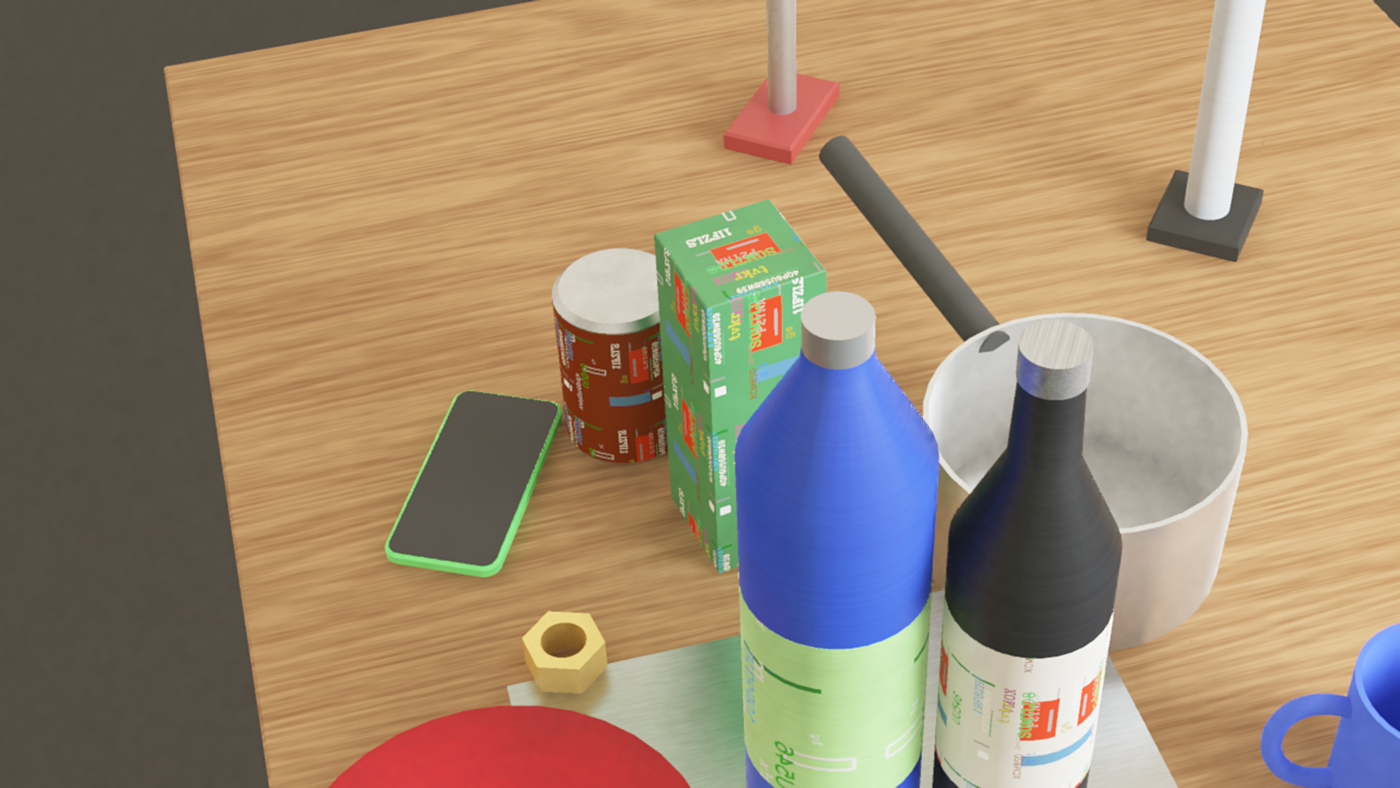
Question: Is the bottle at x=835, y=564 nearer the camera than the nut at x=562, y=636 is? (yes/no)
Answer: yes

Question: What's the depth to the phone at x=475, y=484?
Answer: approximately 1.20 m

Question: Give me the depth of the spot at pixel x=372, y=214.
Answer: approximately 1.41 m

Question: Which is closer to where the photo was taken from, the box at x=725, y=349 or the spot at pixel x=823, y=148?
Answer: the box at x=725, y=349

